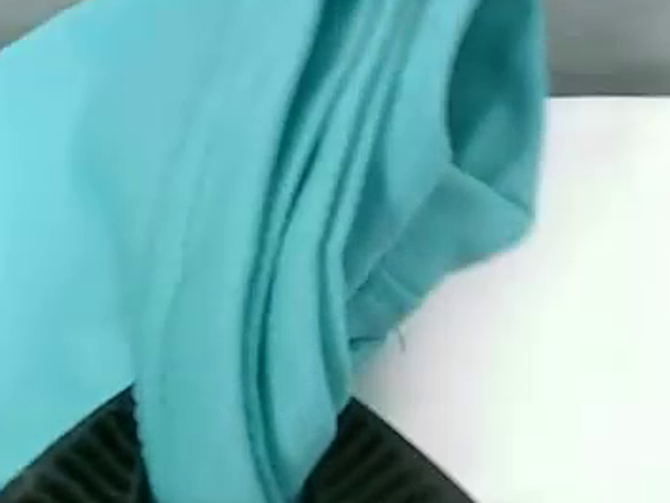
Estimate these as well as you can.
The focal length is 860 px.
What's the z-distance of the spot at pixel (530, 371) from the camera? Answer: 0.196 metres
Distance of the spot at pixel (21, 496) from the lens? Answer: 0.098 metres
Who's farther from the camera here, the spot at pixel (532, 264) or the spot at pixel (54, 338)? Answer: The spot at pixel (532, 264)
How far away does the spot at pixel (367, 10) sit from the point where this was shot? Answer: 0.119 metres
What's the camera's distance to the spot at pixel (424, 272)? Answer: 0.161 metres
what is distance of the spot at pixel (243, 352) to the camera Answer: 0.111 metres
